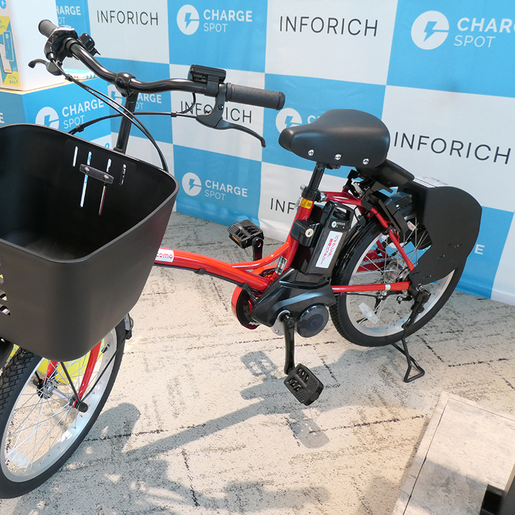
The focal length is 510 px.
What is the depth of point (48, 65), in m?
1.135
